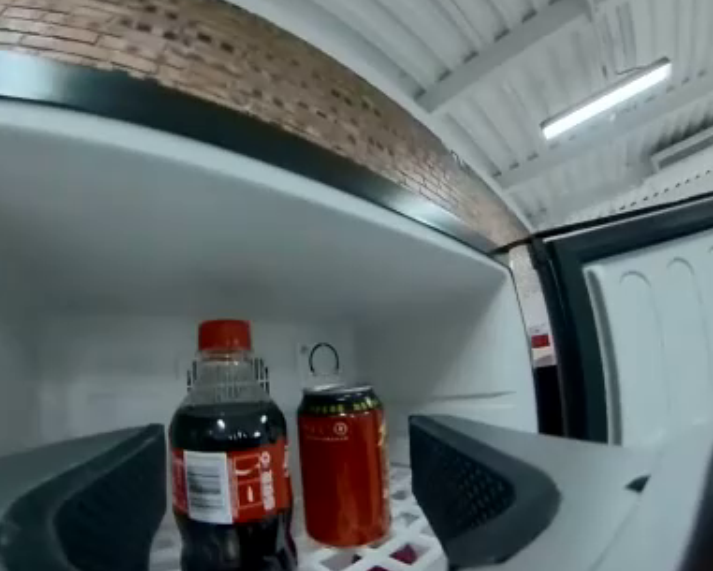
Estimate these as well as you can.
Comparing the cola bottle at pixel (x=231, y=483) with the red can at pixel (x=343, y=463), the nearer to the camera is the cola bottle.
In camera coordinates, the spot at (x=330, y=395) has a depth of 18.4 centimetres.
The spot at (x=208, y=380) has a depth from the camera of 12.1 centimetres.
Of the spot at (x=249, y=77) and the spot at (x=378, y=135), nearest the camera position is the spot at (x=249, y=77).
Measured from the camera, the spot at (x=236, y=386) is 12.3 centimetres away.
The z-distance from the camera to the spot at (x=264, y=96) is 69.7 centimetres.
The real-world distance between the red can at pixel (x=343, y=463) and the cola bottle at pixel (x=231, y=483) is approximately 9.3 centimetres.
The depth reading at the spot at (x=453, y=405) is 27.8 centimetres.
